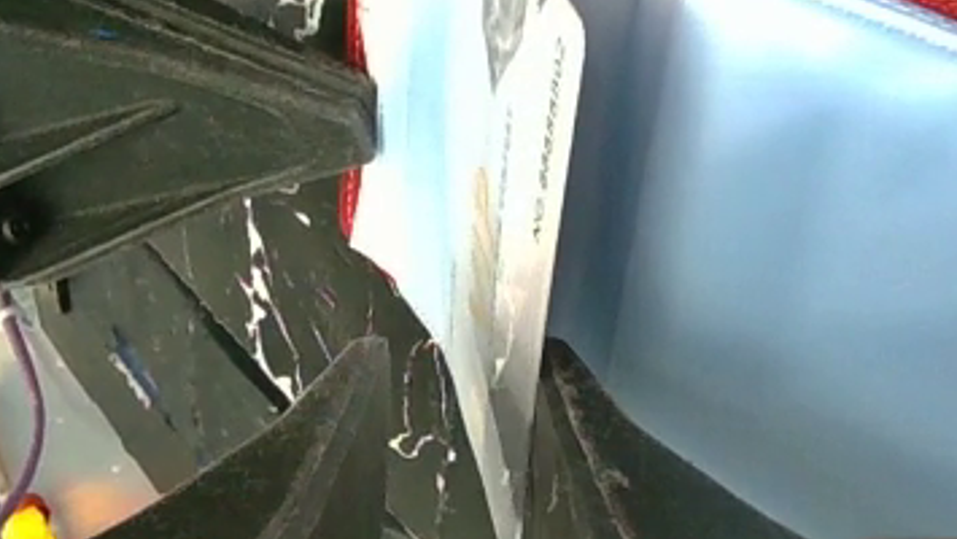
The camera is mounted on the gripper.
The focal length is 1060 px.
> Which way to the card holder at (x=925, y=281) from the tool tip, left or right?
Right, as far as I can tell.
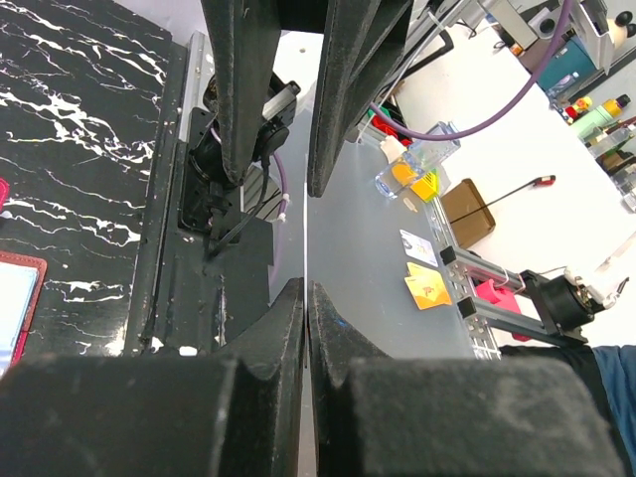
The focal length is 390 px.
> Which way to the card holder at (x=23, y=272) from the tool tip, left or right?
Left, as far as I can tell.
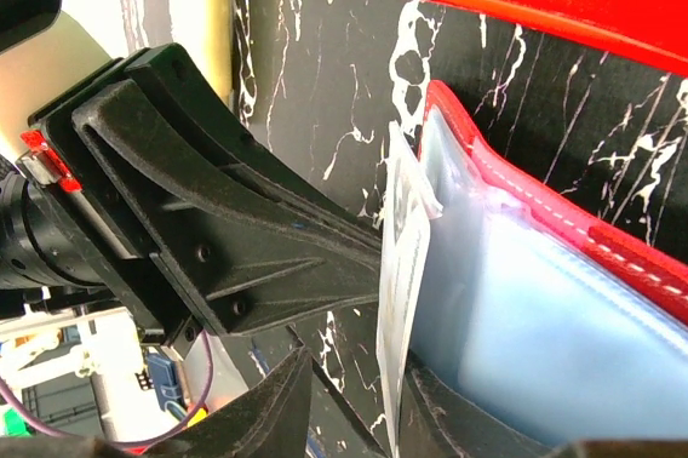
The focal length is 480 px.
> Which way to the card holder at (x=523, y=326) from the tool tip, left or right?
Right, as far as I can tell.
